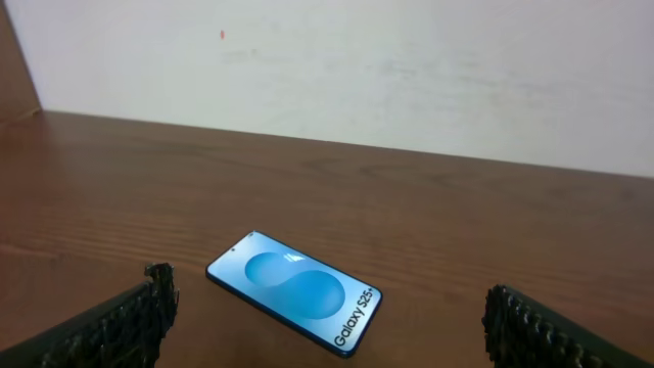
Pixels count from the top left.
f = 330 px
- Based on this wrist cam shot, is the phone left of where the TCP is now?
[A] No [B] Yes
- B
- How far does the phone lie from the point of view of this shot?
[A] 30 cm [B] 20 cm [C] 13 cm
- A
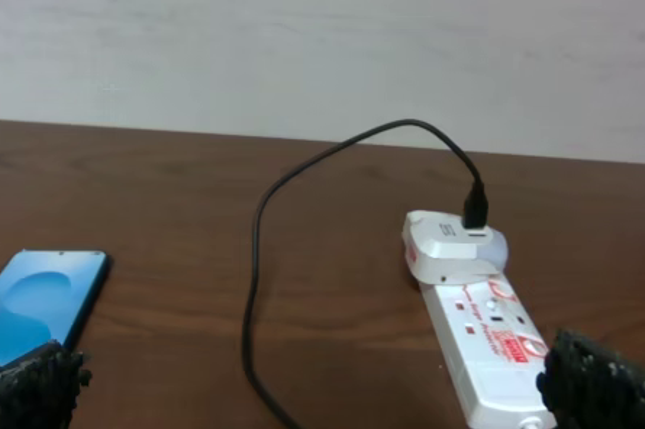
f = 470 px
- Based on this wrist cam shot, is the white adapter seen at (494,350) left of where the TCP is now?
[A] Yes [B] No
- B
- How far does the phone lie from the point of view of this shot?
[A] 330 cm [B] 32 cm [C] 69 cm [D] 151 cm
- B
